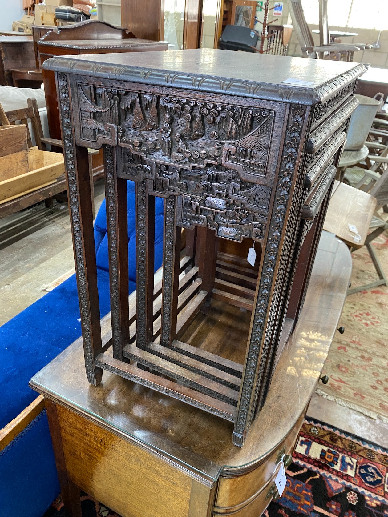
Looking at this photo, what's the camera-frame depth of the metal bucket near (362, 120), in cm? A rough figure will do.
About 225 centimeters from the camera.
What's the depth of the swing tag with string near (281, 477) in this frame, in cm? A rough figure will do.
107 centimeters from the camera.
